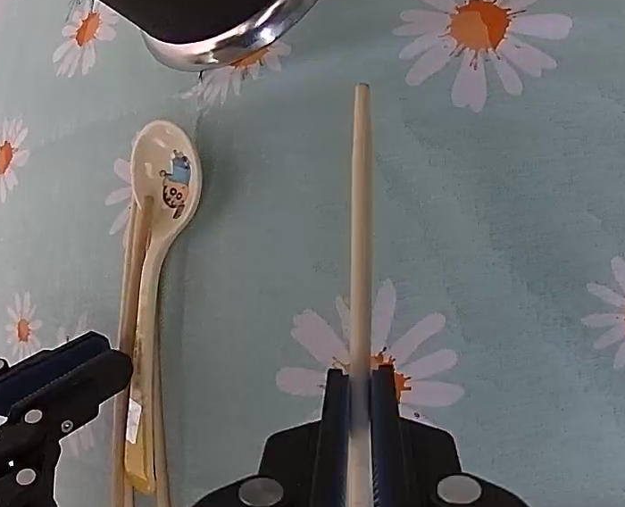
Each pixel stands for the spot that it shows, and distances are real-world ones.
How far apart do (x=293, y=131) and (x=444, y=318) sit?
0.300ft

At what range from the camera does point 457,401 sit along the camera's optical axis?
0.535ft

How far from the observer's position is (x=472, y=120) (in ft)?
0.57

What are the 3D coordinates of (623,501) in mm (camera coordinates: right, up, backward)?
(92, -75, -133)

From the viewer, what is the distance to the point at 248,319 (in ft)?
0.67

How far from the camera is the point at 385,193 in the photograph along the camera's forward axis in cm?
18.6

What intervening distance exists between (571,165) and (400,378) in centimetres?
8.8

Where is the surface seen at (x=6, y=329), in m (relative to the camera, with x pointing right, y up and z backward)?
(-0.177, -0.044, -0.280)

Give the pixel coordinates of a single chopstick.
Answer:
[358, 212]

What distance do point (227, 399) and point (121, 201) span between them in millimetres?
107

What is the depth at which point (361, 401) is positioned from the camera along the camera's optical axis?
0.396 ft

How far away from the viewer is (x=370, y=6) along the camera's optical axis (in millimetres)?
202

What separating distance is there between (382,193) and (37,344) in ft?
0.65

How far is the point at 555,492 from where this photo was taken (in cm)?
14.3

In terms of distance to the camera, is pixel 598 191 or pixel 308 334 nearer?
pixel 598 191

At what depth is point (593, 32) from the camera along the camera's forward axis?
158mm

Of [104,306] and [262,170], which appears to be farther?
[104,306]

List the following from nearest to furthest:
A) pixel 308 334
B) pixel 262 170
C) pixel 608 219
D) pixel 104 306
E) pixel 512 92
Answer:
1. pixel 608 219
2. pixel 512 92
3. pixel 308 334
4. pixel 262 170
5. pixel 104 306

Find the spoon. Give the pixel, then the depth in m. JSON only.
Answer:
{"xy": [170, 176], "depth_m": 0.229}
